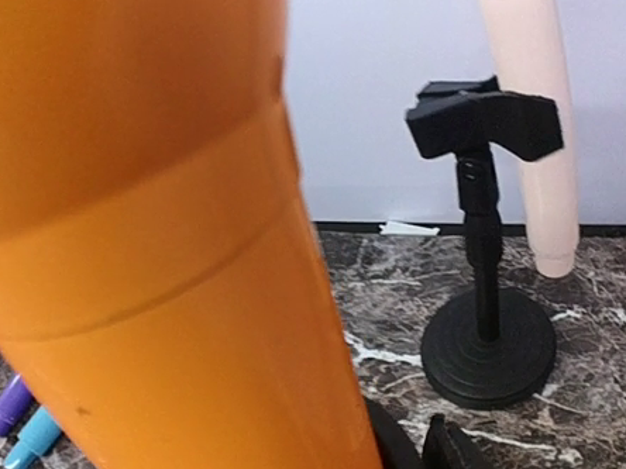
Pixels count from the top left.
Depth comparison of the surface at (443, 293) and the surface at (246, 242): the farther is the surface at (443, 293).
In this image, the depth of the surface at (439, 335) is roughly 14.7 inches.
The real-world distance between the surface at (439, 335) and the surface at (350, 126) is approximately 8.5 inches.
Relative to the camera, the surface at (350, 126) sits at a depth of 18.1 inches.
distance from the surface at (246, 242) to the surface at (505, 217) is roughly 18.1 inches
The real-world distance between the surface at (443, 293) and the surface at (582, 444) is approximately 7.2 inches.
